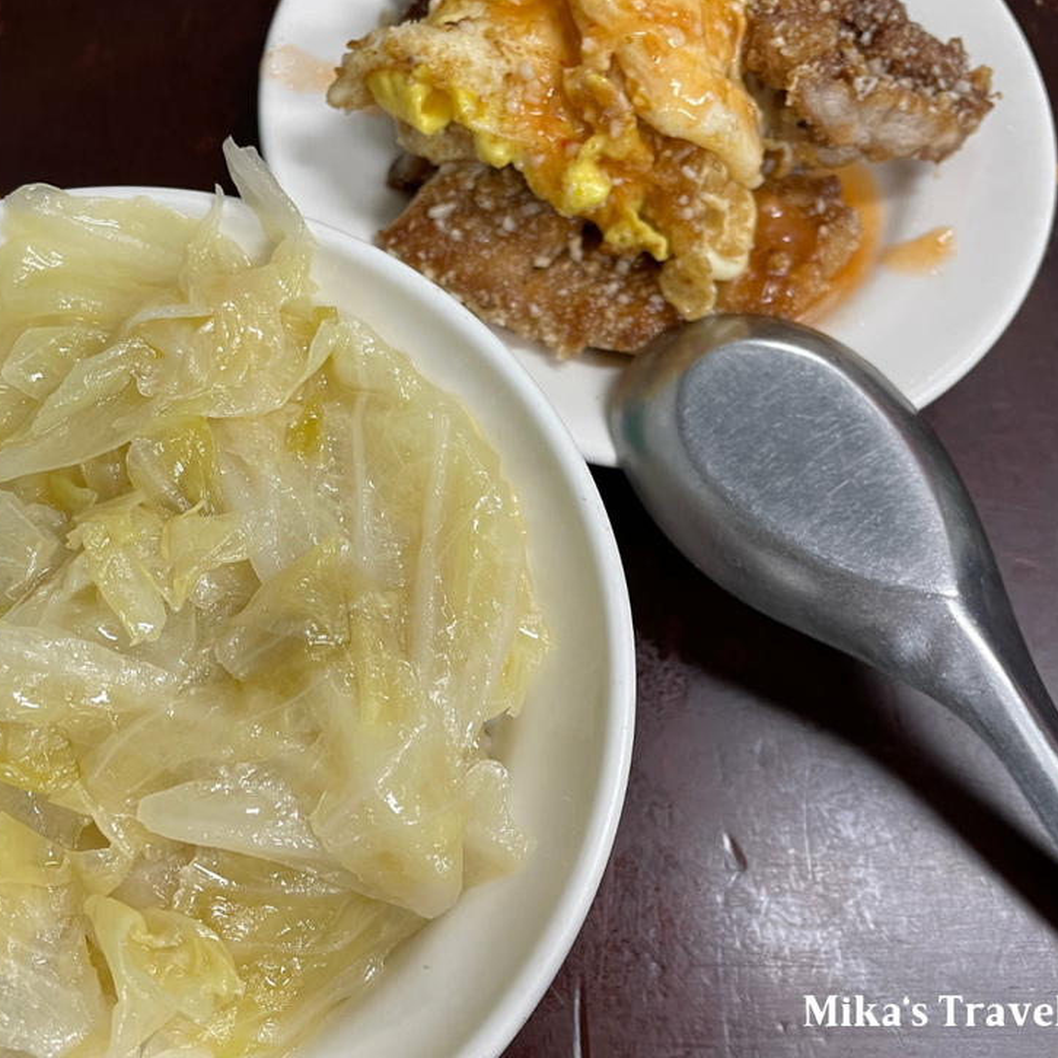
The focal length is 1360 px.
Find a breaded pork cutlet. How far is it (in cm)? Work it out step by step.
Location: (589, 277)
Opposite edges: (383, 247), (848, 260)
Size in pixels = √((848 − 383)² + (260 − 247)²) = 465 px
True size ≈ 9.3 cm
Distance from the camera = focal length × true size ÷ size in pixels = 1360 × 9.3 ÷ 465 = 27.2 cm
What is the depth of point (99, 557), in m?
0.194
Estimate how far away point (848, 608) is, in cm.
24.0
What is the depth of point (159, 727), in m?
0.193
